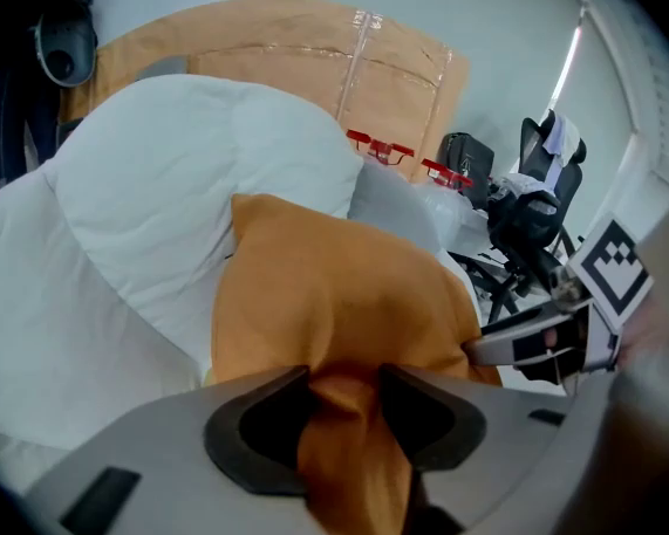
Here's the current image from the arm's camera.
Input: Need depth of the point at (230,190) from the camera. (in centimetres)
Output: Somewhere near 18.6 cm.
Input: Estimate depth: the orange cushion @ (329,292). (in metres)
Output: 0.099 m.
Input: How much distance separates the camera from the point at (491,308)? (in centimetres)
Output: It's roughly 64.8 cm from the lens.
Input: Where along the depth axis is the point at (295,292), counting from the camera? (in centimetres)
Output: The camera is 9.9 cm from the point at (295,292).
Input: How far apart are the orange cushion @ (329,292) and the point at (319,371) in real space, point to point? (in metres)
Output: I'd say 0.045 m.
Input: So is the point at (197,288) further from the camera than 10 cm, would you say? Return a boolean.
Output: True
